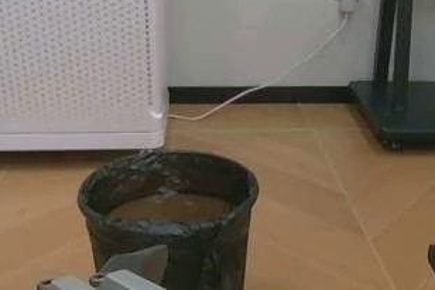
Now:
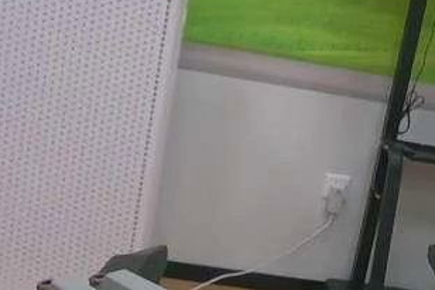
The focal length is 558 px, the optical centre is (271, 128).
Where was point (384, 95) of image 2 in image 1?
out of view
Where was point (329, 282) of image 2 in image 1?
[352, 84]
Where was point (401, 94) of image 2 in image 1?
out of view
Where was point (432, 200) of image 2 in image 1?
out of view
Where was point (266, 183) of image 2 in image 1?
out of view
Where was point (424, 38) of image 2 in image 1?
out of view
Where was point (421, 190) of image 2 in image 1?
out of view
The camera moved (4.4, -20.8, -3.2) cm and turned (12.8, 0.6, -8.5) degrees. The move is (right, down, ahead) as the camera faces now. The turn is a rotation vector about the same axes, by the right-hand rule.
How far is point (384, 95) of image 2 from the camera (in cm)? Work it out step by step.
Same point in image 1: out of view, so can't triangulate
Depth: about 179.7 cm
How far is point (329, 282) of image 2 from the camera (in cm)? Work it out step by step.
Same point in image 1: (352, 84)
Lens distortion: small
With the camera's turn undone = (352, 84) rotated by (-12.8, -0.6, 8.5) degrees = (343, 221)
Parallax in y = 221 - 282 = -61 px
Pixels from centre = 221 - 128 = 93 px
Depth = (focal length * move down - pixels from centre * move ahead) / parallax = (558 * (-20.8) - 93 * (-3.2)) / (-61) = (-11606.4 - (-297.6)) / (-61) = -11308.8 / (-61) = 185.4 cm
